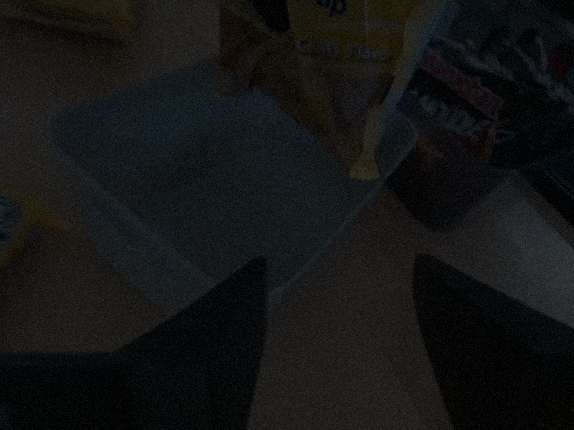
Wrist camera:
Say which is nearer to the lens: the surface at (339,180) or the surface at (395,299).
The surface at (395,299).
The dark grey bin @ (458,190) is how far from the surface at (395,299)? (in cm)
Approx. 10.1 cm.
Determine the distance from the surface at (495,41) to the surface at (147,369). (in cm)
Approx. 36.9 cm.
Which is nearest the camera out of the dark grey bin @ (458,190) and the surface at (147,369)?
The surface at (147,369).
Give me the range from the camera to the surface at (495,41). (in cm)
Approx. 31.6 cm.
